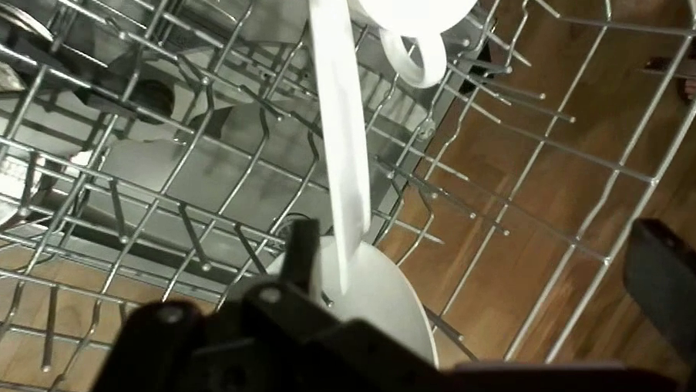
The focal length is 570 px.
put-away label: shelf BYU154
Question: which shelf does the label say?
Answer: Shelf BYU154

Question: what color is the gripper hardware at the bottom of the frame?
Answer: Mostly black

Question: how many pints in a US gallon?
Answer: There are 8 pints in a US gallon.

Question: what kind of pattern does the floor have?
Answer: The floor has a brown wood-grain pattern.

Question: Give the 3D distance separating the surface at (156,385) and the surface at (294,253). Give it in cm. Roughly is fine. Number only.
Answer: 5

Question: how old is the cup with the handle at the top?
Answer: Can't tell from a photo

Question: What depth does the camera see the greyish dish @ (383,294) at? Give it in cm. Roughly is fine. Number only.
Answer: 34

